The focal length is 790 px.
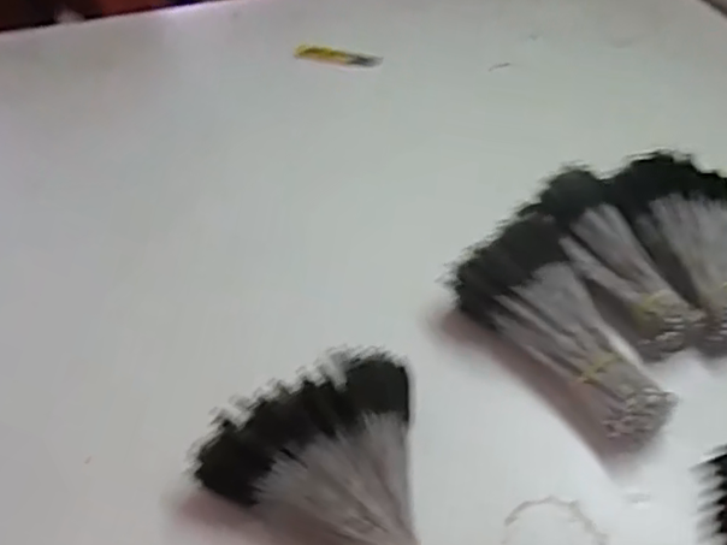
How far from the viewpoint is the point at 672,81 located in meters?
1.003

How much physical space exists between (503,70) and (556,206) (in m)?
0.390

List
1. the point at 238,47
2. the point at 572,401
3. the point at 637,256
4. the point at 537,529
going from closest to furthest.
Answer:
the point at 537,529 → the point at 572,401 → the point at 637,256 → the point at 238,47

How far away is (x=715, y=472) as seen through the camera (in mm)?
468

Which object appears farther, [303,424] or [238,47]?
[238,47]

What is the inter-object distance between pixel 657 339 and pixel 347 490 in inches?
11.22

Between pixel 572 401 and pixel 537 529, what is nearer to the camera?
pixel 537 529

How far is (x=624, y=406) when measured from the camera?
566 millimetres

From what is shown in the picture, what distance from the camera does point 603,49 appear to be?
3.497 feet

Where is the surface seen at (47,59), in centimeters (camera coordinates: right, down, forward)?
(-46.3, -31.2, 116.1)

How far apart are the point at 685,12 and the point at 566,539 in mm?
855

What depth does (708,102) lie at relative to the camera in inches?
38.22

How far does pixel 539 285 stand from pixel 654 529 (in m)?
0.202

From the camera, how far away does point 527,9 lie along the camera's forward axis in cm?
115.8

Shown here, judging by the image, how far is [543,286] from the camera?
2.084 feet

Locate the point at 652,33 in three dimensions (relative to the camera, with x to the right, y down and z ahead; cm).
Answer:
(39.9, -33.0, 108.6)

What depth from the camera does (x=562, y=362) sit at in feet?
2.013

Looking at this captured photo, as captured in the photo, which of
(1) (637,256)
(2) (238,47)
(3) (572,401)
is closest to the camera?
(3) (572,401)

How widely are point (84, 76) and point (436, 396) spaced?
793mm

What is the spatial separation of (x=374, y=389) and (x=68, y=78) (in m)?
0.781

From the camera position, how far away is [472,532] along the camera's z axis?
54.0 centimetres

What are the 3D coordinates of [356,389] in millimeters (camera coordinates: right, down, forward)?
(-5, 89, 602)

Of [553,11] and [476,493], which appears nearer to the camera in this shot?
[476,493]
